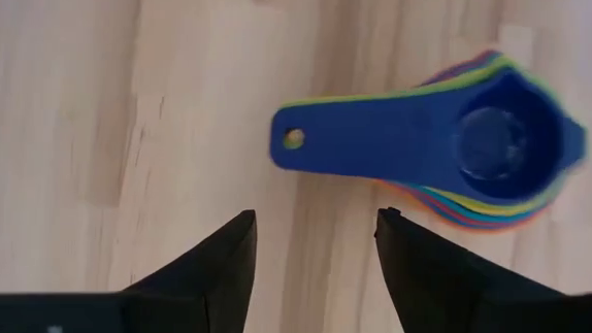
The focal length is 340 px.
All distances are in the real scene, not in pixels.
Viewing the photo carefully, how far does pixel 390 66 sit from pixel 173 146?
5.80 inches

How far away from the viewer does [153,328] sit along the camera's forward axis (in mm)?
40

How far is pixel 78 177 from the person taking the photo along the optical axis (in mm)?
207

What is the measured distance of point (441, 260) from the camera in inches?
2.79

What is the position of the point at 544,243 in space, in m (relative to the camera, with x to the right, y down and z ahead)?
(0.161, 0.050, 0.219)

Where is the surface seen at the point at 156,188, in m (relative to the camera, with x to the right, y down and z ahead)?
(-0.089, 0.014, 0.209)

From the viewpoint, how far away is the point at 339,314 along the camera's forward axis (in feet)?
0.704

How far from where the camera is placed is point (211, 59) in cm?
21.0

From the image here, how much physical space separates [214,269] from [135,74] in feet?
0.603

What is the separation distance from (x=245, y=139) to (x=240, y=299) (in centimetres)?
13.8

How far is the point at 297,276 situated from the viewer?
21.3 centimetres

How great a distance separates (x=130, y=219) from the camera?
209mm

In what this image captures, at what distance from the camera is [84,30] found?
0.207 m

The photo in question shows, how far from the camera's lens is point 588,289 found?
8.66 inches

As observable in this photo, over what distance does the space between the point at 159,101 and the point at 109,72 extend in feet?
0.120

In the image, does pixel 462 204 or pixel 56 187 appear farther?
pixel 56 187

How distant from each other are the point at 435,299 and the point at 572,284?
21.6 centimetres

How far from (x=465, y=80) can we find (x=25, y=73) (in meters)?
0.254

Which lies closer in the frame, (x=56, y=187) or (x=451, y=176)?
(x=451, y=176)

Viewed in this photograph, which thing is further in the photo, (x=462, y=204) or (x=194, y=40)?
(x=194, y=40)

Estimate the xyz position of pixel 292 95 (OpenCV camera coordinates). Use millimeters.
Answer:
(-2, -45, 212)
